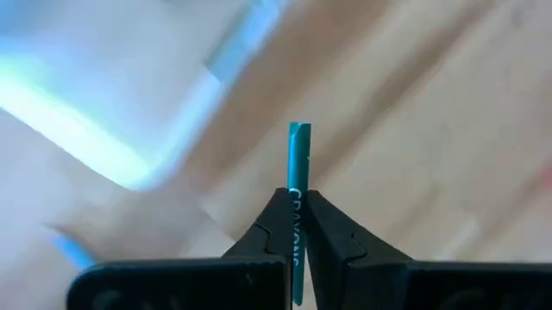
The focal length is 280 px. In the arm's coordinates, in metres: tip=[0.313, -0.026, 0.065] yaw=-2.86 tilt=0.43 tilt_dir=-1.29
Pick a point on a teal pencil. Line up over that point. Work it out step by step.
Teal pencil: pixel (298, 155)
Going straight down, the gripper lands at: (294, 196)
Gap right in the image ≈ -0.003 m
Gap up in the image ≈ 0.019 m
Image right, in the arm's axes = (cos(yaw), sin(yaw)) = (cos(-2.86), sin(-2.86)) = (-0.961, -0.278)
Image up, in the arm's axes = (-sin(yaw), cos(yaw)) = (0.278, -0.961)
Move = gap right · image right + gap up · image up = -0.003 · (-0.961, -0.278) + 0.019 · (0.278, -0.961) = (0.008, -0.017) m
Target = tip + move = (0.313, -0.026) + (0.008, -0.017) = (0.321, -0.043) m
Distance to move = √(0.008² + (-0.017)²) = 0.019 m
Lined up before moving (within 0.02 m)? 0.019 < 0.02, so yes
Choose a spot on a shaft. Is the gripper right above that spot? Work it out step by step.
Shaft: pixel (296, 200)
Going straight down, the gripper lands at: (294, 196)
Gap right in the image ≈ -0.004 m
Gap up in the image ≈ 0.003 m
Image right, in the arm's axes = (cos(yaw), sin(yaw)) = (cos(-2.86), sin(-2.86)) = (-0.961, -0.278)
Image up, in the arm's axes = (-sin(yaw), cos(yaw)) = (0.278, -0.961)
Move = gap right · image right + gap up · image up = -0.004 · (-0.961, -0.278) + 0.003 · (0.278, -0.961) = (0.005, -0.002) m
Target = tip + move = (0.313, -0.026) + (0.005, -0.002) = (0.318, -0.028) m
Distance to move = √(0.005² + (-0.002)²) = 0.005 m
Lined up (within 0.02 m)? 0.005 < 0.02, so yes
